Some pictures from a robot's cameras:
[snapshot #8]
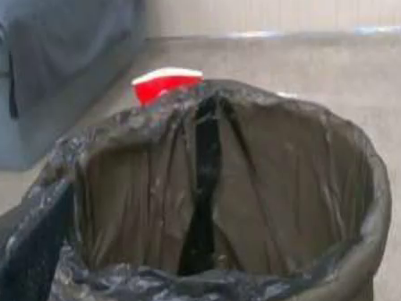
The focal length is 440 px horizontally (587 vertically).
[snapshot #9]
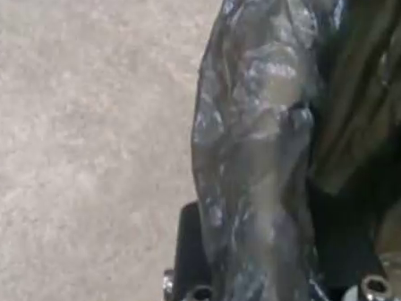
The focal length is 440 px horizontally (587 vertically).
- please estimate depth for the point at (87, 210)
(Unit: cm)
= 33
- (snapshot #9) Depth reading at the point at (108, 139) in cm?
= 36
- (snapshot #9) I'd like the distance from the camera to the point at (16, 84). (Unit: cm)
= 37
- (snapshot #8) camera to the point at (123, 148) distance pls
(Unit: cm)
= 39
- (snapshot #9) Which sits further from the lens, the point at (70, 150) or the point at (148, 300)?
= point at (70, 150)
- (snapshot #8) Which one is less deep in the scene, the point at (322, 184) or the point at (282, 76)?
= point at (322, 184)
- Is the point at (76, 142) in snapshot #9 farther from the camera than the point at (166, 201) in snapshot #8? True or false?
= False
